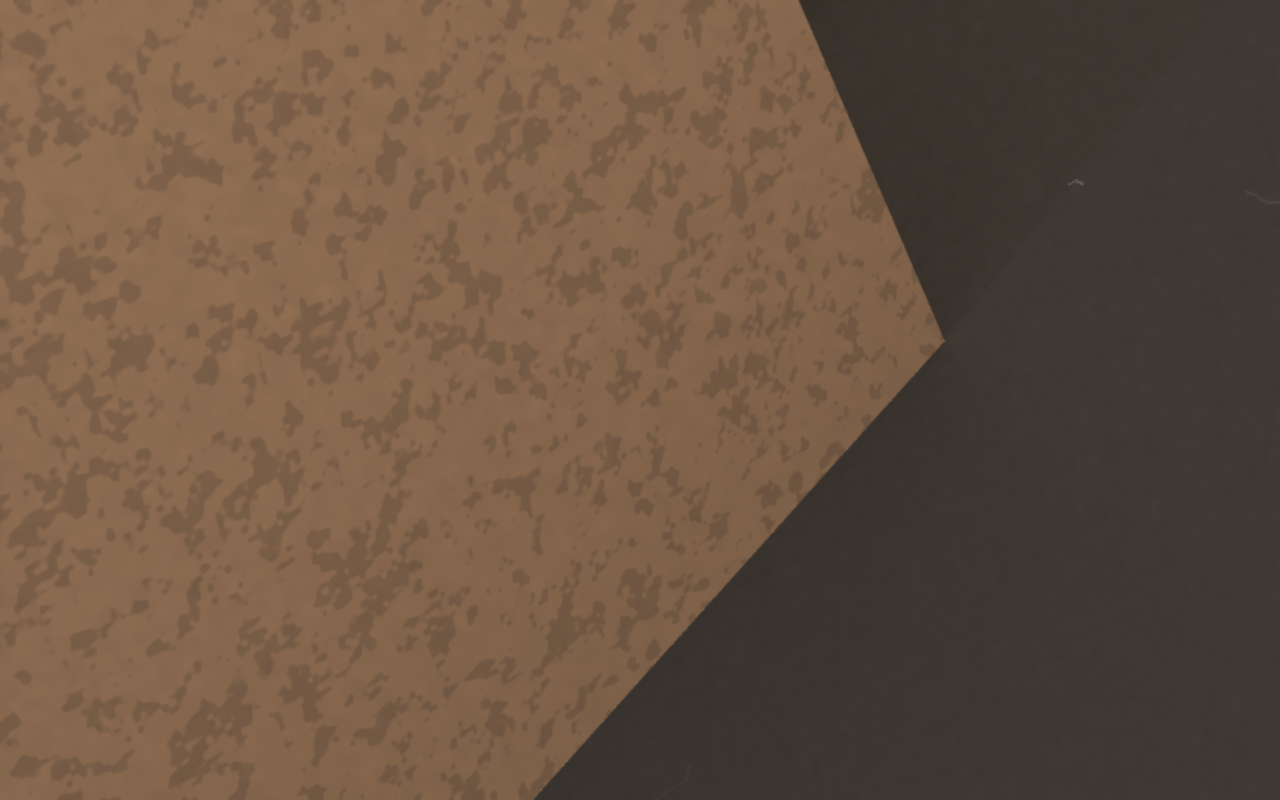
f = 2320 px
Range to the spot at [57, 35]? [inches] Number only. 8.8
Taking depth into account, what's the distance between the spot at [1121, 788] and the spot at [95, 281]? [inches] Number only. 5.0
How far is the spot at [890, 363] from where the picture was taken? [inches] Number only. 12.7
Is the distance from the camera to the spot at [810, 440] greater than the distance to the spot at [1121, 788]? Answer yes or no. Yes.
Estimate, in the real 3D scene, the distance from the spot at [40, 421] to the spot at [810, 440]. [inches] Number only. 4.6
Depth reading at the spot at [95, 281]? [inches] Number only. 9.2
